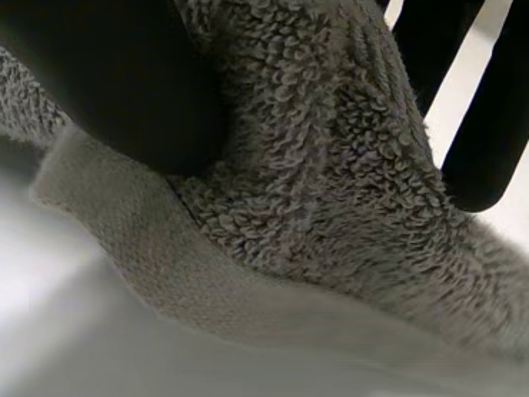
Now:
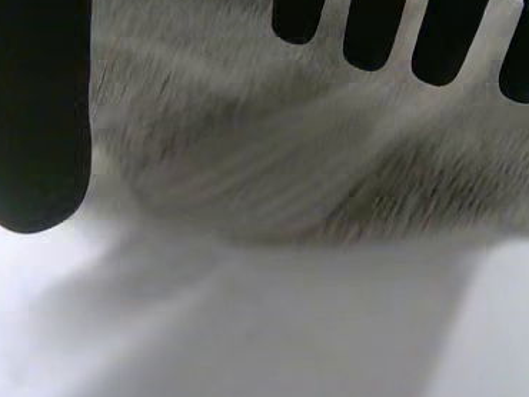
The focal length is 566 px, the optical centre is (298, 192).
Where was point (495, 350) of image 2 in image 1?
out of view
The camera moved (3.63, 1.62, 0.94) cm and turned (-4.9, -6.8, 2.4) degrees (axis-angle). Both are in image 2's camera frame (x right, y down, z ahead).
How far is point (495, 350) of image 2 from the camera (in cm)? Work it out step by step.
Match in image 1: out of view, so can't triangulate
Estimated depth: about 17.4 cm
